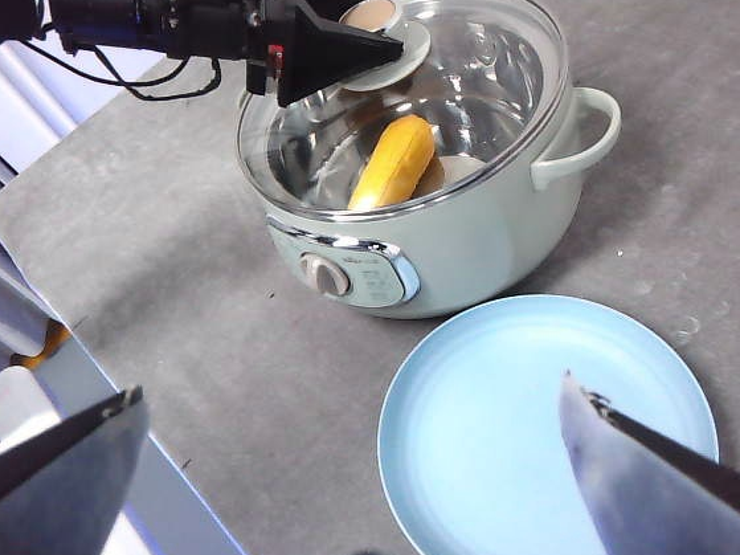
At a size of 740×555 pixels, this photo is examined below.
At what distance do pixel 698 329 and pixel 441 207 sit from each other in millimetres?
196

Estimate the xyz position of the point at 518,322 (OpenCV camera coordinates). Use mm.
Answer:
(106, 32, 430)

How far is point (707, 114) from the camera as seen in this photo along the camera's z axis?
0.507 metres

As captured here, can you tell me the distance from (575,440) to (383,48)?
313 millimetres

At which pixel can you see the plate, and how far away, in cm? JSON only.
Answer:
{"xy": [547, 435], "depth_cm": 38.7}

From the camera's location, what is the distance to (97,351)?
563 millimetres

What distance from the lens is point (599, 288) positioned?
444 millimetres

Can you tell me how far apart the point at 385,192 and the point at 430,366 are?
0.445ft

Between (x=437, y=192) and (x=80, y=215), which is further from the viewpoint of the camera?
(x=80, y=215)

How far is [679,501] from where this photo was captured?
3.71 inches

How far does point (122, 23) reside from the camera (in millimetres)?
354

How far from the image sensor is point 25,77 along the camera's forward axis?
1314mm

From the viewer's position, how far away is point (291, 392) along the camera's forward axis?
47.2cm

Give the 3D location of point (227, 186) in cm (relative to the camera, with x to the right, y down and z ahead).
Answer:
(-15.7, -10.0, 65.4)

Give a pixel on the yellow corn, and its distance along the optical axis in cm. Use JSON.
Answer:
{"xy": [389, 163], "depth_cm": 46.7}

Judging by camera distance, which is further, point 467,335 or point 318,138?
point 318,138

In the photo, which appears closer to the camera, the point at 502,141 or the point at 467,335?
the point at 467,335

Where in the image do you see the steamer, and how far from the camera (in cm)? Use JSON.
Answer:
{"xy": [482, 236], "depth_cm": 38.7}

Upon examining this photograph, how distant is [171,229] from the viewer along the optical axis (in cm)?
63.7

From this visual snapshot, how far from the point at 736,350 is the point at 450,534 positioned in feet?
0.712
